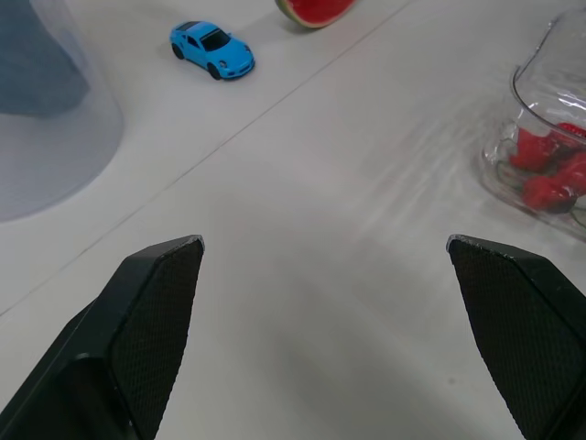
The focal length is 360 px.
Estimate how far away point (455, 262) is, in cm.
9.7
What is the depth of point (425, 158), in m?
0.288
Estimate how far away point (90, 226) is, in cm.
26.0
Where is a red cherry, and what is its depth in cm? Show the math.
Pixel: (544, 192)
Opposite edges: (545, 210), (553, 178)
Span in the image = sqrt((553 - 545)**2 + (210 - 178)**2) = 33 px
Actual span ~ 2.3 cm
Distance from the camera = focal length * actual span / span in the image = 360 * 2.3 / 33 = 25.1 cm
